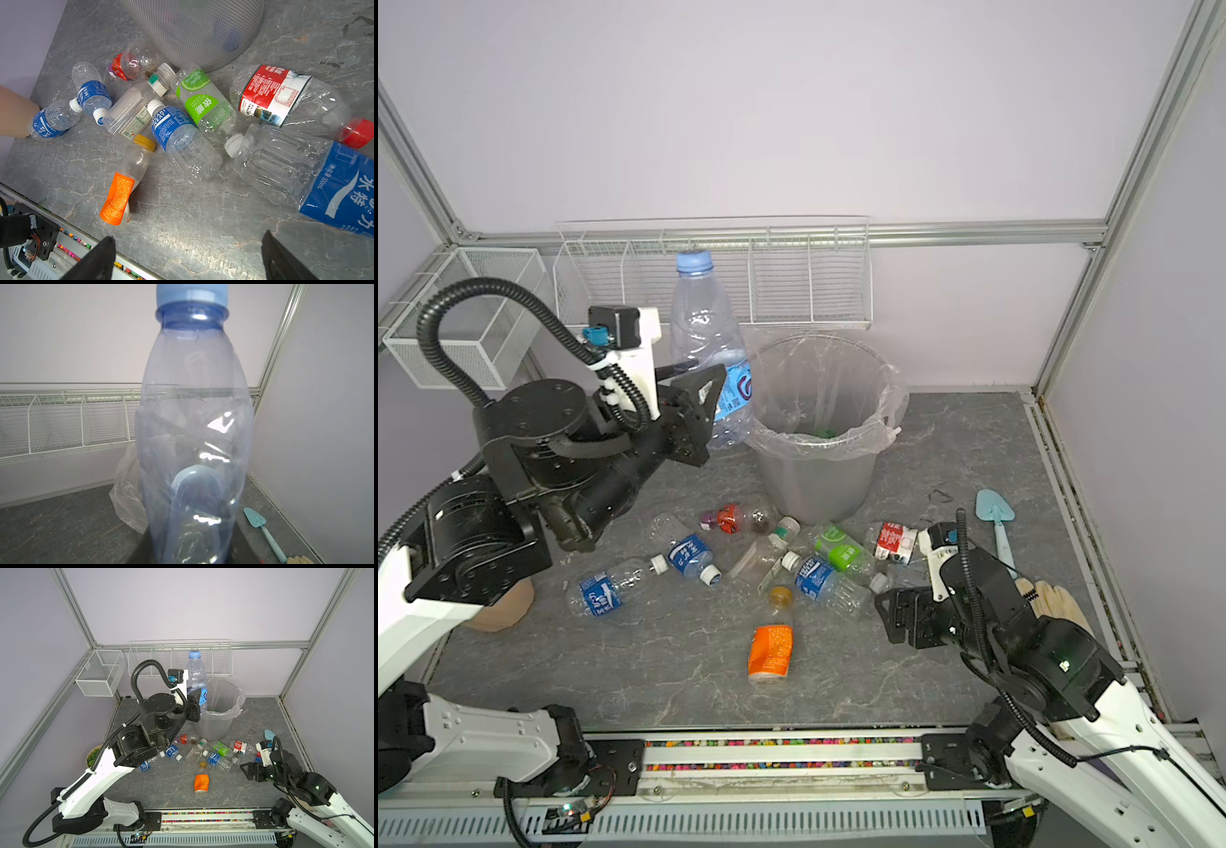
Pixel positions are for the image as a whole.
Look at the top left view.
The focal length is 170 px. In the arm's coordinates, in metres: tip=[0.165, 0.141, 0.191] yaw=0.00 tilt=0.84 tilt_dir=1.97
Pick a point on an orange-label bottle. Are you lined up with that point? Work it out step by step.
Orange-label bottle: at (118, 201)
Going straight down, the gripper lands at: (235, 218)
Offset right in the picture ≈ -0.173 m
Offset up in the picture ≈ 0.021 m
Picture right, in the arm's axes = (cos(yaw), sin(yaw)) = (cos(0.00), sin(0.00)) = (1.000, 0.000)
Picture up, in the arm's axes = (-sin(yaw), cos(yaw)) = (0.000, 1.000)
Move = offset right × picture right + offset up × picture up = -0.173 × (1.000, 0.000) + 0.021 × (0.000, 1.000) = (-0.173, 0.021) m
Goal = tip + move = (0.165, 0.141) + (-0.173, 0.021) = (-0.008, 0.162) m
Distance to move = √((-0.173)² + 0.021²) = 0.174 m
Lined up (within 0.02 m)? 0.174 ≥ 0.02, so no
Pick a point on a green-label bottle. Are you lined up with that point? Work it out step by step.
Green-label bottle: at (202, 101)
Going straight down, the gripper lands at: (235, 218)
Offset right in the picture ≈ -0.027 m
Offset up in the picture ≈ 0.157 m
Picture right, in the arm's axes = (cos(yaw), sin(yaw)) = (cos(0.00), sin(0.00)) = (1.000, 0.000)
Picture up, in the arm's axes = (-sin(yaw), cos(yaw)) = (0.000, 1.000)
Move = offset right × picture right + offset up × picture up = -0.027 × (1.000, 0.000) + 0.157 × (0.000, 1.000) = (-0.027, 0.157) m
Goal = tip + move = (0.165, 0.141) + (-0.027, 0.157) = (0.138, 0.298) m
Distance to move = √((-0.027)² + 0.157²) = 0.159 m
Lined up (within 0.02 m)? 0.159 ≥ 0.02, so no
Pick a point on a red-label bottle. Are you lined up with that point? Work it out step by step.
Red-label bottle: at (272, 95)
Going straight down, the gripper lands at: (235, 218)
Offset right in the picture ≈ 0.066 m
Offset up in the picture ≈ 0.145 m
Picture right, in the arm's axes = (cos(yaw), sin(yaw)) = (cos(0.00), sin(0.00)) = (1.000, 0.000)
Picture up, in the arm's axes = (-sin(yaw), cos(yaw)) = (0.000, 1.000)
Move = offset right × picture right + offset up × picture up = 0.066 × (1.000, 0.000) + 0.145 × (0.000, 1.000) = (0.066, 0.145) m
Goal = tip + move = (0.165, 0.141) + (0.066, 0.145) = (0.231, 0.286) m
Distance to move = √(0.066² + 0.145²) = 0.159 m
Lined up (within 0.02 m)? 0.159 ≥ 0.02, so no
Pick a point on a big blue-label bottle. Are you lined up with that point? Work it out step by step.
Big blue-label bottle: at (354, 192)
Going straight down, the gripper lands at: (235, 218)
Offset right in the picture ≈ 0.129 m
Offset up in the picture ≈ 0.030 m
Picture right, in the arm's axes = (cos(yaw), sin(yaw)) = (cos(0.00), sin(0.00)) = (1.000, 0.000)
Picture up, in the arm's axes = (-sin(yaw), cos(yaw)) = (0.000, 1.000)
Move = offset right × picture right + offset up × picture up = 0.129 × (1.000, 0.000) + 0.030 × (0.000, 1.000) = (0.129, 0.030) m
Goal = tip + move = (0.165, 0.141) + (0.129, 0.030) = (0.294, 0.171) m
Distance to move = √(0.129² + 0.030²) = 0.132 m
Lined up (within 0.02 m)? 0.132 ≥ 0.02, so no
